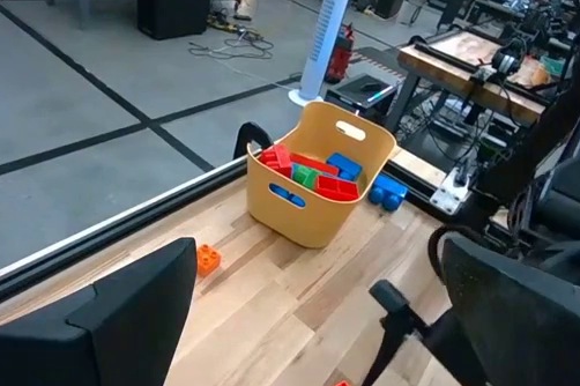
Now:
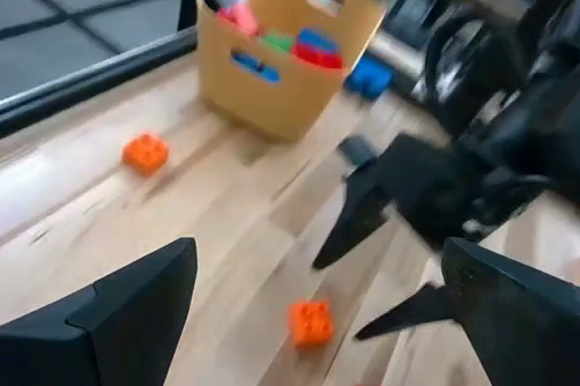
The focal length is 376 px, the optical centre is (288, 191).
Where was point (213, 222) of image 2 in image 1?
[249, 315]
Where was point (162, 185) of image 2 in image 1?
[213, 284]
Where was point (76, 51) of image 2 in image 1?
[153, 152]
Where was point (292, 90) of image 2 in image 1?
[315, 212]
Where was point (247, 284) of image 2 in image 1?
[273, 368]
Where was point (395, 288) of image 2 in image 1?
[399, 380]
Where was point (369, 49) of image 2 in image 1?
[388, 165]
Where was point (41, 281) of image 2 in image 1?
hidden
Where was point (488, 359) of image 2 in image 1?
on the gripper
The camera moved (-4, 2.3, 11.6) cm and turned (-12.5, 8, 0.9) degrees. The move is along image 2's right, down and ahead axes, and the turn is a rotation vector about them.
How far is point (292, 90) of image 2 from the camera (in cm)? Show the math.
Match in image 1: (315, 212)
Lens distortion: small
Without the rotation = (315, 212) rotated by (12.5, -8, -0.9) degrees = (262, 129)
Disparity in y = 129 - 90 = 39 px
Pixels from centre = 129 - 191 = -62 px
Depth = (focal length · move down - pixels from centre · move ahead) / disparity = (376 · 2.3 - (-62) · 11.6) / 39 = (864.8 - (-719.2)) / 39 = 1584 / 39 = 40.6 cm
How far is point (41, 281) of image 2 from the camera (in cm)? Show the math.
Match in image 1: hidden, so can't triangulate
Depth ≈ 28.3 cm
